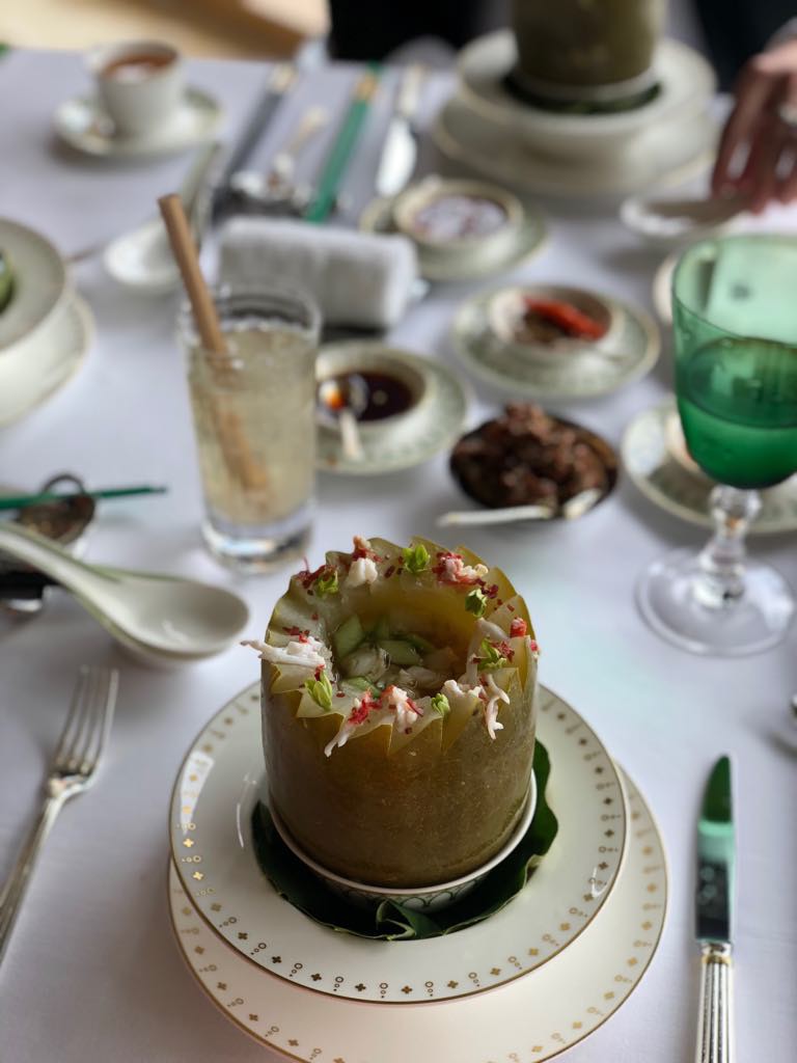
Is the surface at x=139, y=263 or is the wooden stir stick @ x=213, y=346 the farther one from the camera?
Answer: surface at x=139, y=263
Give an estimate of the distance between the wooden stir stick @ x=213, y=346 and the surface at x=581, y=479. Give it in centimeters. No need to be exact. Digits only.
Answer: 19
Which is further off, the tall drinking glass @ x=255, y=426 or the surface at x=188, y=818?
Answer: tall drinking glass @ x=255, y=426
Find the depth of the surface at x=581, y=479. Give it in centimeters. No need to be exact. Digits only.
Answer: 85
